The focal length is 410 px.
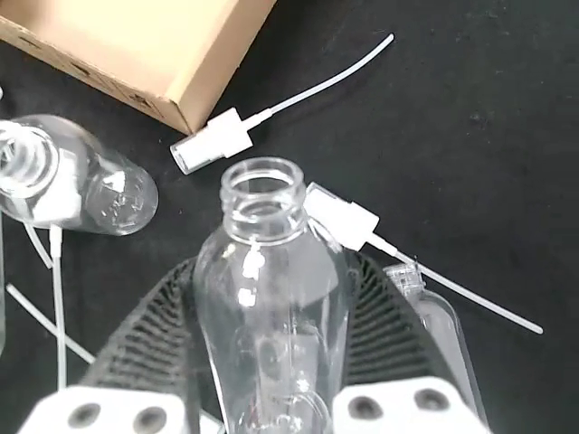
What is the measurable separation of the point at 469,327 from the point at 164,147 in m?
0.196

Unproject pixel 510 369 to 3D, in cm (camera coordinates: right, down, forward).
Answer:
(12.1, 8.4, 22.1)

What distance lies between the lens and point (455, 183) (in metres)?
0.235

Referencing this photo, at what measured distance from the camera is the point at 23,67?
24.1cm

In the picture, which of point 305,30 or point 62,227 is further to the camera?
point 305,30

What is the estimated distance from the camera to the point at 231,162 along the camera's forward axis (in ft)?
0.769

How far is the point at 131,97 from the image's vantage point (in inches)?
8.30

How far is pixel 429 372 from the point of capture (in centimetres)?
8.5

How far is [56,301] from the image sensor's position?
21.9 cm

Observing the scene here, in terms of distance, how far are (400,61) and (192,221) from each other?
0.154m

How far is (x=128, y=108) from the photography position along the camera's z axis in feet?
0.779

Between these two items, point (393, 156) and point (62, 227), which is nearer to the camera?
point (62, 227)

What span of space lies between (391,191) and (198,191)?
109 mm

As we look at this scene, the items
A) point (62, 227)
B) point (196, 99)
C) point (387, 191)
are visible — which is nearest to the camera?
point (62, 227)

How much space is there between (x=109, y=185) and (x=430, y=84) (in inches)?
7.30

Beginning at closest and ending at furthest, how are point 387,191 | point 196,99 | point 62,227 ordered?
point 62,227, point 196,99, point 387,191

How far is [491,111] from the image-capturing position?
24.1 centimetres

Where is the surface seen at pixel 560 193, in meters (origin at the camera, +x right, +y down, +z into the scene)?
(0.157, -0.010, 0.235)

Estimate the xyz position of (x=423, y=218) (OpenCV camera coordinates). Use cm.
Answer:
(7.8, 0.4, 23.1)

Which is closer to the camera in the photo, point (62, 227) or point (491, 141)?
point (62, 227)

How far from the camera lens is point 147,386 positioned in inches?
3.33

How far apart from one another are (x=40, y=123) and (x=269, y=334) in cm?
10.6

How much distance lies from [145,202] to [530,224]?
21.1 centimetres
